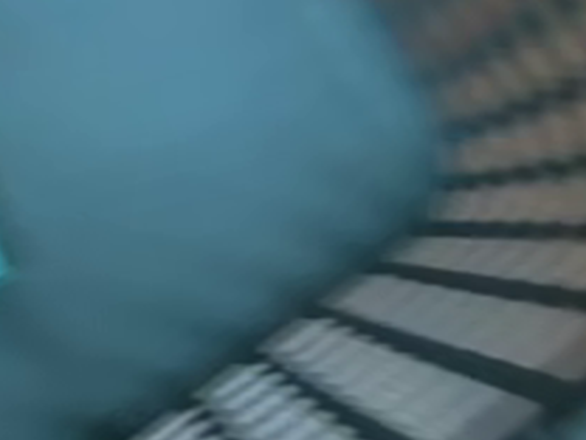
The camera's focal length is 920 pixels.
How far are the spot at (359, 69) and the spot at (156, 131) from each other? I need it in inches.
Measured in 3D, the distance from the spot at (359, 69) to the spot at (156, 131) is 4.3 inches.
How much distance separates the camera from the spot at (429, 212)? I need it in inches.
The spot at (429, 212) lies at roughly 17.7 inches from the camera.
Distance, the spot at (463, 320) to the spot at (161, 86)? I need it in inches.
From the spot at (463, 320) to the spot at (161, 86) it is 8.4 inches.
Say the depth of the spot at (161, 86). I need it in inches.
The range from the camera to the spot at (161, 86) is 17.9 inches.
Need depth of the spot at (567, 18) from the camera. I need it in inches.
In camera coordinates, the spot at (567, 18) has a depth of 13.1 inches.
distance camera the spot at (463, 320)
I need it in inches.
The distance from the camera to the spot at (463, 320) is 12.3 inches.
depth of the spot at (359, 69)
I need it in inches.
Looking through the camera, the spot at (359, 69) is about 18.6 inches away.
